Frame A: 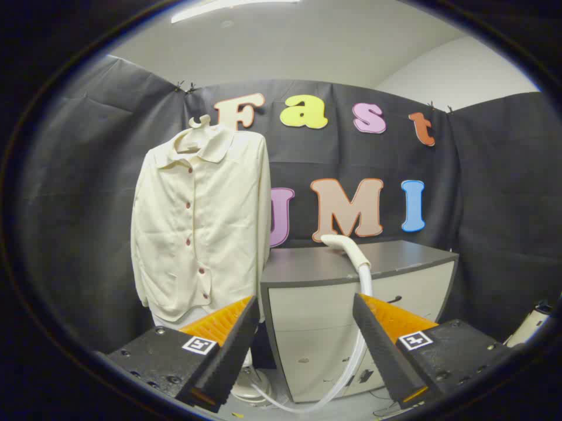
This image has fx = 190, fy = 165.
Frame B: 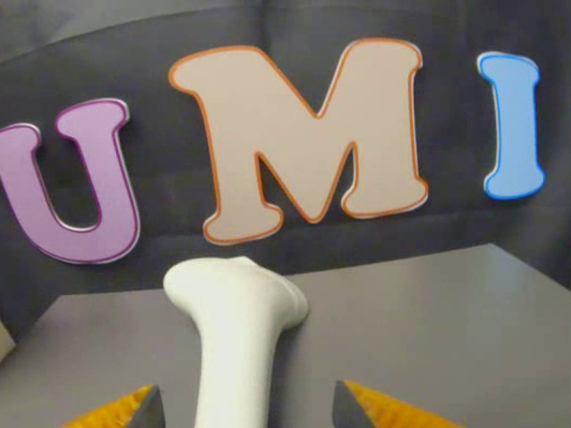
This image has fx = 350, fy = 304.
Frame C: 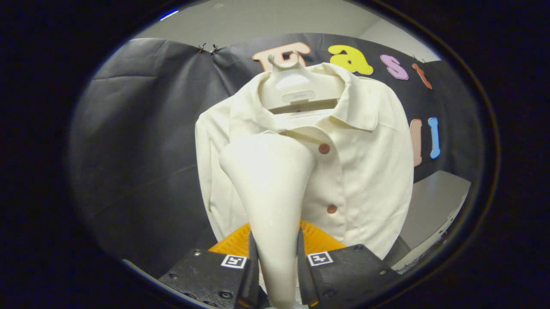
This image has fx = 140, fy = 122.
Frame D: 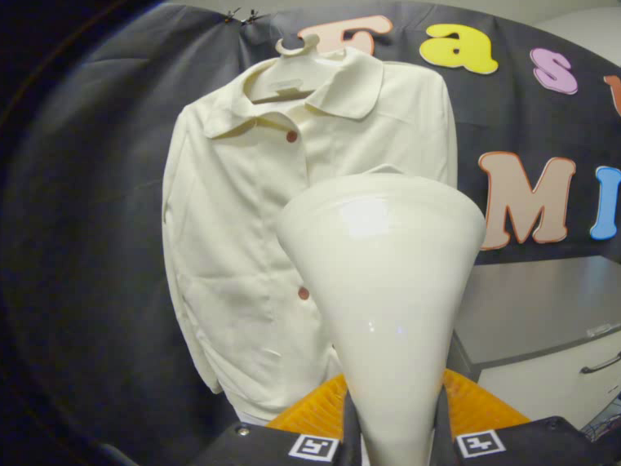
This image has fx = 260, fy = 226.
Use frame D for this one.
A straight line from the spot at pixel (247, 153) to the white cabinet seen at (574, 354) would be 53 cm long.
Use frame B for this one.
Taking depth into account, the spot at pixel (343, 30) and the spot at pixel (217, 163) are 28 cm apart.
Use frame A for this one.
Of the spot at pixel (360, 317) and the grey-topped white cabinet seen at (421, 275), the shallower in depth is the spot at pixel (360, 317).
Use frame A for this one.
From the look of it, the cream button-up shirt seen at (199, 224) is 42 cm from the camera.
